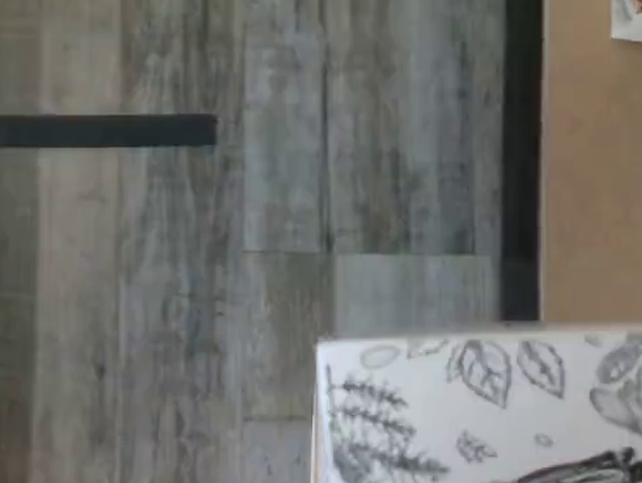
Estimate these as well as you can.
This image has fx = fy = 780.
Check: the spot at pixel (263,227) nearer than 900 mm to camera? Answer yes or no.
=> yes
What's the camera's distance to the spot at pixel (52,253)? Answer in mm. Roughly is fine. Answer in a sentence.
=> The distance from the camera to the spot at pixel (52,253) is 453 mm.
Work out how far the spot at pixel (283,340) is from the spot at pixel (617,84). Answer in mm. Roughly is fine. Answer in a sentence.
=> The direct distance between the spot at pixel (283,340) and the spot at pixel (617,84) works out to 222 mm.
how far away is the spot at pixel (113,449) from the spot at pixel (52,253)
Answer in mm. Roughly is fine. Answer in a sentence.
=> Measured point to point, the spot at pixel (52,253) and the spot at pixel (113,449) are 118 mm apart.
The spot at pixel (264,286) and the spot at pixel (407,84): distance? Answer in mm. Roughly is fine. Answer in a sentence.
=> The spot at pixel (264,286) and the spot at pixel (407,84) are 145 mm apart.
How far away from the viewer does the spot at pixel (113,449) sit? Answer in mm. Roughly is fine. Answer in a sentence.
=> In camera coordinates, the spot at pixel (113,449) has a depth of 443 mm.
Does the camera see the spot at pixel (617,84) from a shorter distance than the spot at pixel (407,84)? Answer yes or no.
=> yes
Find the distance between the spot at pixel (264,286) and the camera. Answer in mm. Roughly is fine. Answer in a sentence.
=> Measured from the camera, the spot at pixel (264,286) is 455 mm away.
